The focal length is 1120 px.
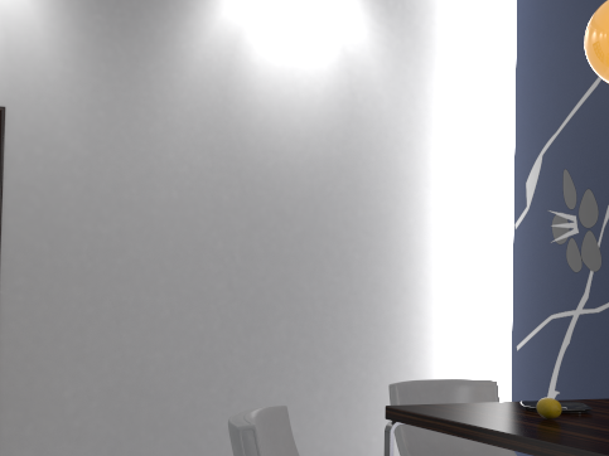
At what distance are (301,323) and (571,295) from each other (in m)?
1.52

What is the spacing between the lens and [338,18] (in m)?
6.58

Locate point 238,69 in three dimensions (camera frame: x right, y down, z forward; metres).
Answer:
(-0.37, -0.89, 6.29)

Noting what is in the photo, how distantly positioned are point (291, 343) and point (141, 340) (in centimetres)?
89

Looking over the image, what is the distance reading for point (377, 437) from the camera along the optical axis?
260 inches

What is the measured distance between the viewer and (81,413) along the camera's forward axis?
5.84 metres

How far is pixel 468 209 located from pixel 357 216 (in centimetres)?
78

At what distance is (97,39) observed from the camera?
234 inches

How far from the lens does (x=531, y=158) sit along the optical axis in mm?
6577

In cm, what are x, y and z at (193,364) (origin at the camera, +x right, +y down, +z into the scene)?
(-61, 75, 612)

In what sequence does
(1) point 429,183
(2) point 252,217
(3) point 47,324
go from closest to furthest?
1. (3) point 47,324
2. (2) point 252,217
3. (1) point 429,183

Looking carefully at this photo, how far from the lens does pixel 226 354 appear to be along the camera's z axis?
6203 millimetres

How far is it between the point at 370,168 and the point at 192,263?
125 centimetres

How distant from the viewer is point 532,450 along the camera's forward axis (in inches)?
123

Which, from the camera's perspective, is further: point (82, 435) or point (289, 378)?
point (289, 378)

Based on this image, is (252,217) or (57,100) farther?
(252,217)

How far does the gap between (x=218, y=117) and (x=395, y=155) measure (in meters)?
1.15

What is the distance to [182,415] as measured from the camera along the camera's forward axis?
6.08m

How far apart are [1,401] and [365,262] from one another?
7.29 feet

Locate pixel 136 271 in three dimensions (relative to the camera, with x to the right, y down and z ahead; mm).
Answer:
(-901, 234, 5994)

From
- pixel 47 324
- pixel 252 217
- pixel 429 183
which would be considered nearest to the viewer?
pixel 47 324

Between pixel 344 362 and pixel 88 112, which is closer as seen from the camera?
pixel 88 112

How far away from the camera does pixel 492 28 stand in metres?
7.05
